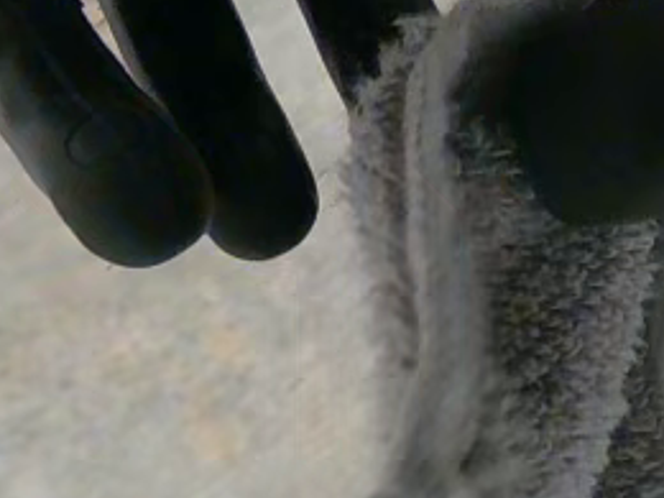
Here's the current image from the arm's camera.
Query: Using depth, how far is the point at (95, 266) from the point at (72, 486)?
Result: It's about 131 mm.
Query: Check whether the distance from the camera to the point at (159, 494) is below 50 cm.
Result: nope
